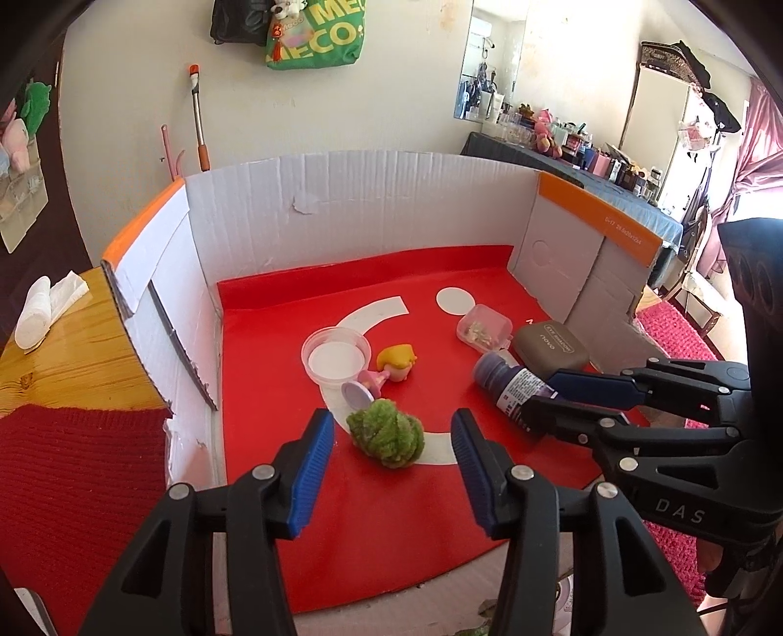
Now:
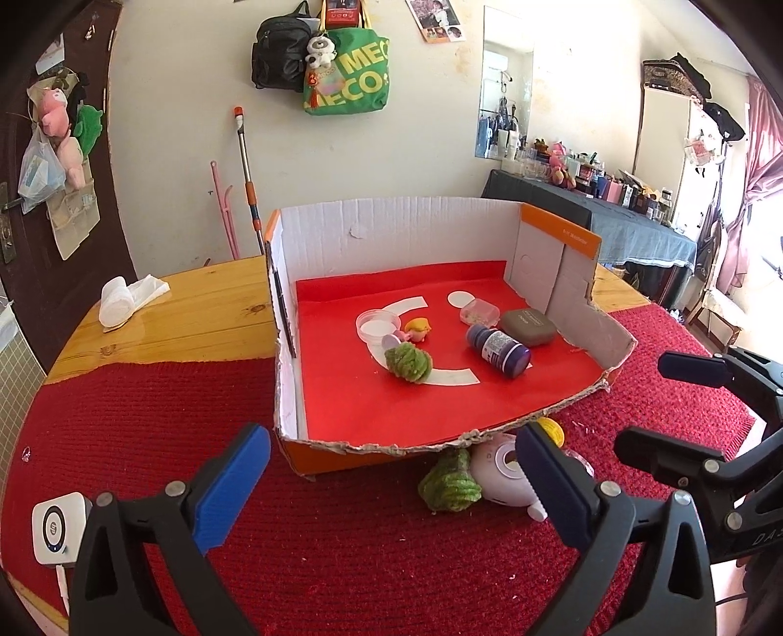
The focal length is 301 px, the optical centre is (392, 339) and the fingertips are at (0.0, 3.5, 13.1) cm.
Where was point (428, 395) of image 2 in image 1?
[421, 486]
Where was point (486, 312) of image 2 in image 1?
[493, 327]
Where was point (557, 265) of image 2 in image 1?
[589, 263]
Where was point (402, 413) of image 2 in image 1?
[380, 524]
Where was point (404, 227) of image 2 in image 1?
[377, 195]
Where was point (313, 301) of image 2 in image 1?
[244, 309]
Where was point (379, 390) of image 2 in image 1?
[342, 479]
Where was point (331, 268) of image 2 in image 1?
[267, 259]
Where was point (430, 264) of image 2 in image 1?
[412, 250]
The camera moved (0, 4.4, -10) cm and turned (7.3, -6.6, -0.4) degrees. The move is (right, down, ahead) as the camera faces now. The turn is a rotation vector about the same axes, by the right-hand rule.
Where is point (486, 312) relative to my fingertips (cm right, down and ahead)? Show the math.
Match in image 1: (493, 327)
Lens distortion: small
Without the rotation = (493, 327) rotated by (-7.3, 6.6, 0.4) degrees = (534, 367)
Parallax in y = 367 − 312 = 55 px
Pixels from centre = 367 − 339 = 28 px
Depth = (focal length × move down − pixels from centre × move ahead) / parallax = (301 × 4.4 − 28 × (-10)) / 55 = (1324.4 − (-280)) / 55 = 1604.4 / 55 = 29.2 cm
Right of the camera ≈ 9.5 cm
Down from the camera ≈ -2.7 cm
Offset = (right, down, depth) − fingertips = (9.5, -2.7, 29.2) − (0.0, 3.5, 13.1) = (9.5, -6.2, 16.1) cm
Between the fingers? no
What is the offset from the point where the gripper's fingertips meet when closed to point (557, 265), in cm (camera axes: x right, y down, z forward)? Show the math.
Match in image 1: (589, 263)
Lens distortion: too large to triangulate
Depth ≈ 27.9 cm
Right of the camera ≈ 17.6 cm
Down from the camera ≈ -7.9 cm
Offset = (right, down, depth) − fingertips = (17.6, -7.9, 27.9) − (0.0, 3.5, 13.1) = (17.6, -11.4, 14.8) cm
Between the fingers? no
